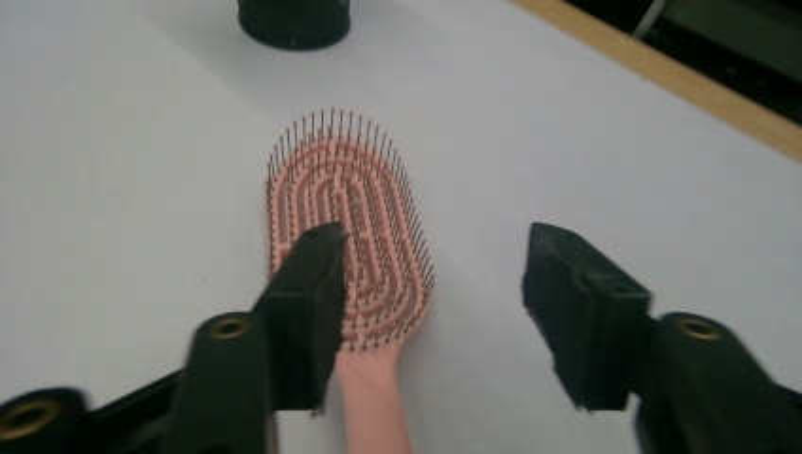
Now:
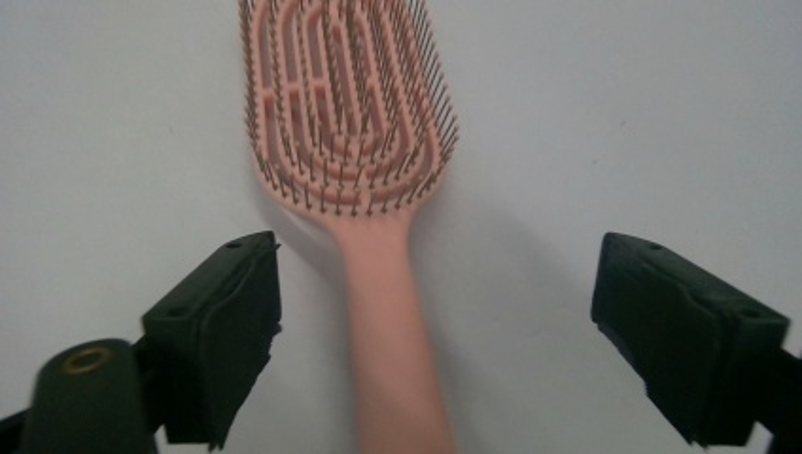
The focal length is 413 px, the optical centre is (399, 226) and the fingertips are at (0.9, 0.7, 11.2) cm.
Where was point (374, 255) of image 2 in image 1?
[368, 384]
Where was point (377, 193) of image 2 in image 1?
[371, 330]
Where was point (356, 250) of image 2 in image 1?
[353, 381]
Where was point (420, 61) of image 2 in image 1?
[405, 216]
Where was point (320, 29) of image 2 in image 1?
[326, 195]
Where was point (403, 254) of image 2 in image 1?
[392, 382]
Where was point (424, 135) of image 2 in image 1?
[410, 277]
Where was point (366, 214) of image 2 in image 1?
[361, 349]
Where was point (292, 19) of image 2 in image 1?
[304, 188]
